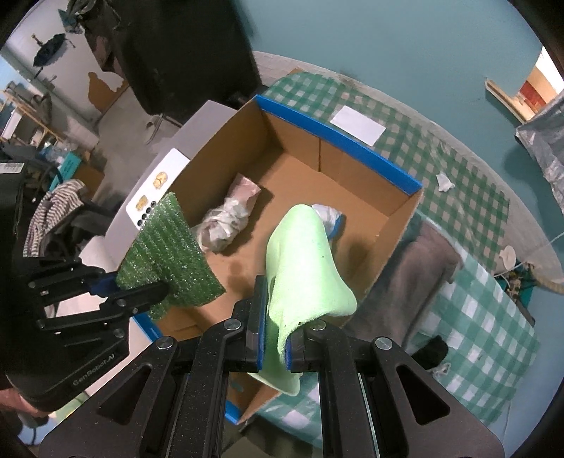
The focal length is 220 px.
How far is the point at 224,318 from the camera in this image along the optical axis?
288mm

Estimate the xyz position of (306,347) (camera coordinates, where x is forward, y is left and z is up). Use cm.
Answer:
(7.2, -1.3, -4.5)

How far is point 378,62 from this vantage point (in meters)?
0.545

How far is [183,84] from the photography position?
2.392ft

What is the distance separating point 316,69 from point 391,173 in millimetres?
870

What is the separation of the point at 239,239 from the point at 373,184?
19.9 cm

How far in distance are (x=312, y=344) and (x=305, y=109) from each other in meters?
0.876

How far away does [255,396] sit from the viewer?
0.205 m

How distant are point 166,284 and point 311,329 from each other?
12.6 centimetres

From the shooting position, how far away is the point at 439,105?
0.511 m

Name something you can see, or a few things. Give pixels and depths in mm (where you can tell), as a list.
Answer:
- grey cloth (416, 267): 210 mm
- pale crumpled plastic bag (229, 215): 283 mm
- light green cloth (302, 267)
- white paper (358, 125): 706 mm

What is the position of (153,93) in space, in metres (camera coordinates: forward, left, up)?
(0.767, 0.561, 0.636)

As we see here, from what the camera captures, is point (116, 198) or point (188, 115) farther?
point (116, 198)

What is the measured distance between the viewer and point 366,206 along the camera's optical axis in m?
0.292

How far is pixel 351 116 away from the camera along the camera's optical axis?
72.1 cm

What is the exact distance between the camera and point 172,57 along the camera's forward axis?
590 mm

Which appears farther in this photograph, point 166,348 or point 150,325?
point 150,325

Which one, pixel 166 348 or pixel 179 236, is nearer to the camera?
pixel 166 348
